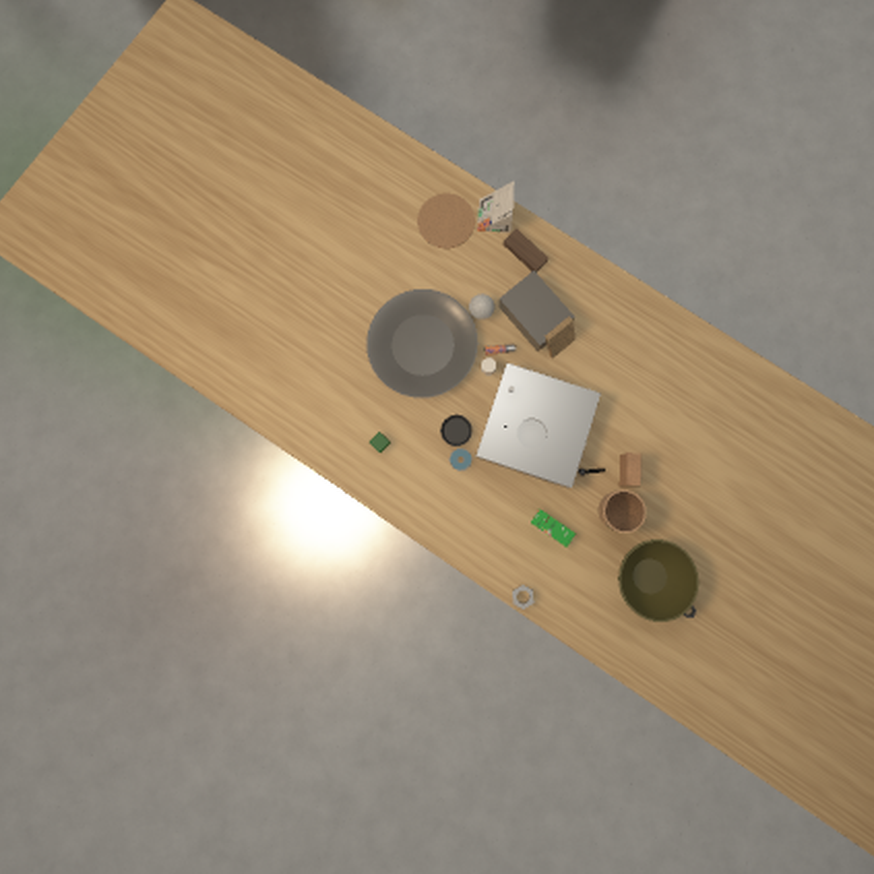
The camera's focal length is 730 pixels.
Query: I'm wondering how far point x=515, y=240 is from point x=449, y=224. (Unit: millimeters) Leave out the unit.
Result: 119
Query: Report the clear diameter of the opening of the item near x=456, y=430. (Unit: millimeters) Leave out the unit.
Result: 50
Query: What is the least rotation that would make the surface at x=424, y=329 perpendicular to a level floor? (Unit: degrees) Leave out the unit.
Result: 90
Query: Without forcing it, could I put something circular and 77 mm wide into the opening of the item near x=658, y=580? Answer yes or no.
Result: Yes
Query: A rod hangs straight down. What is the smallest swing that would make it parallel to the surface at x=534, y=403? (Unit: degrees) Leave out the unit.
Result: 90
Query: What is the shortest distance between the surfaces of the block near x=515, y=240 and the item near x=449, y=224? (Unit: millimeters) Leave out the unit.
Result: 57
